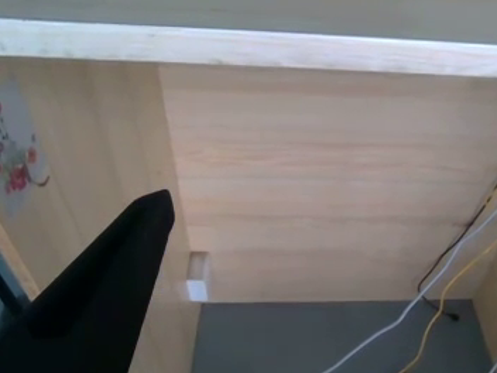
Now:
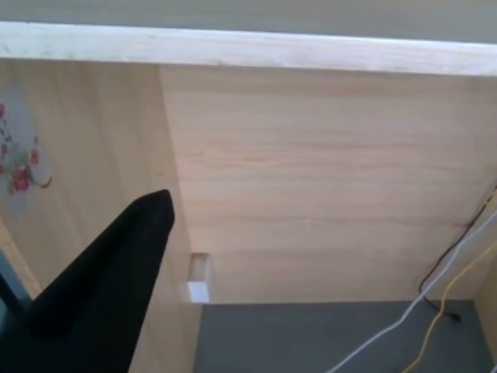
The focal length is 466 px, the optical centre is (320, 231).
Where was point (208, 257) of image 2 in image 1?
[207, 256]
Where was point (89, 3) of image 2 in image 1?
[87, 1]
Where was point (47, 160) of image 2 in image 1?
[44, 158]
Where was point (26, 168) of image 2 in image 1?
[23, 167]
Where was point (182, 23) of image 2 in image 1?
[181, 21]
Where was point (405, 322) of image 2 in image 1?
[404, 322]
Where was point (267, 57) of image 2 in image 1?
[267, 56]
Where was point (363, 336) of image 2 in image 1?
[362, 336]
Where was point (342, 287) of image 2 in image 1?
[341, 286]
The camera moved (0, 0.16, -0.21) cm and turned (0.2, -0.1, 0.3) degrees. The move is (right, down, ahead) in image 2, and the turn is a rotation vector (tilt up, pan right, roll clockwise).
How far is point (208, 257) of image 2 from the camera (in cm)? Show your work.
In image 1: (207, 256)
Lens distortion: small
With the camera's turn undone = (207, 256) rotated by (-0.2, 0.1, -0.3) degrees = (208, 258)
Shift in y = 258 - 257 = 1 px, too small to triangulate
Depth ~ 108.0 cm
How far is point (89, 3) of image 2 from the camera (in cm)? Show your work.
In image 1: (87, 1)
Lens distortion: too large to triangulate
Depth ~ 24.3 cm
